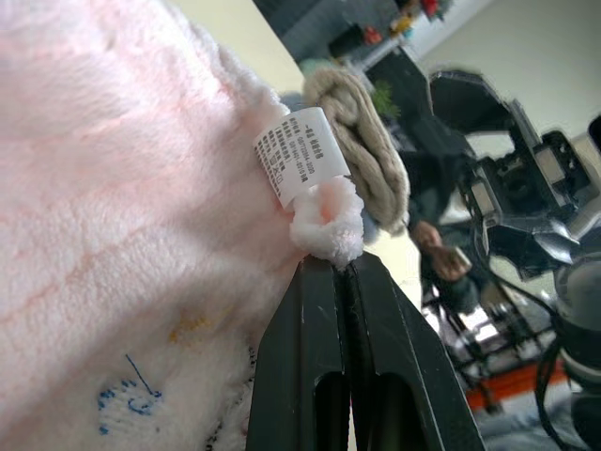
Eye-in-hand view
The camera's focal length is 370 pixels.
- Quick one: depth of the spot at pixel (231,261)?
- Approx. 4 inches.
- Estimate how far the spot at pixel (72,334) lies from the label seen at (301,157) in the physical scene.
- Approx. 3 inches.
- How far is the spot at pixel (111,155) from me, looking through this camera?
- Approx. 3 inches.
- what is distance of the label seen at (301,157) to the camera
- Approx. 4 inches.
- How far is the spot at pixel (161,428) from me, looking through this camera?
- Approx. 3 inches.
